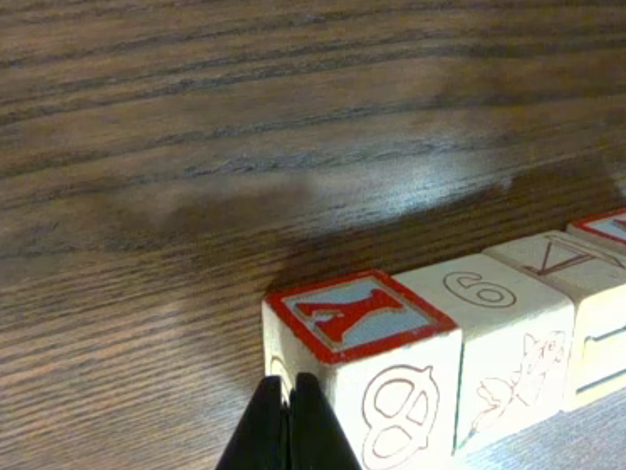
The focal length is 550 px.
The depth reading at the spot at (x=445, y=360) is 10.2 cm.
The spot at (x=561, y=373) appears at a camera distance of 12.0 cm.
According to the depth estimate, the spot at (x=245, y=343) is 11.8 cm from the camera.
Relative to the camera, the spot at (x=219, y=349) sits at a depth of 11.6 cm.
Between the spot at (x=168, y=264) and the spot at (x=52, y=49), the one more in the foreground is the spot at (x=52, y=49).
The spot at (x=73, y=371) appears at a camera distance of 10.3 cm.
